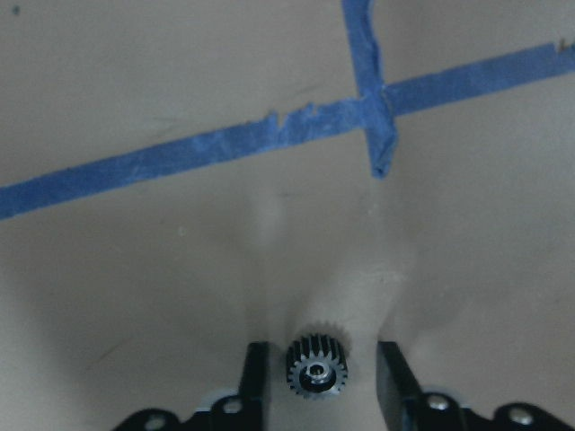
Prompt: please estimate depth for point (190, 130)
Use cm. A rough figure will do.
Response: 13cm

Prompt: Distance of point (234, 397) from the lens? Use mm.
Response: 115mm

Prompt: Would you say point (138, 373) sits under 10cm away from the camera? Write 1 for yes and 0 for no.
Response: 0

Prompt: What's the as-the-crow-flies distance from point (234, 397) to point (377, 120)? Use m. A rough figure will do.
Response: 0.09m

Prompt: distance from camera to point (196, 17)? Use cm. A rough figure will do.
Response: 12cm

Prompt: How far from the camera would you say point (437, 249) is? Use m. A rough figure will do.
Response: 0.14m

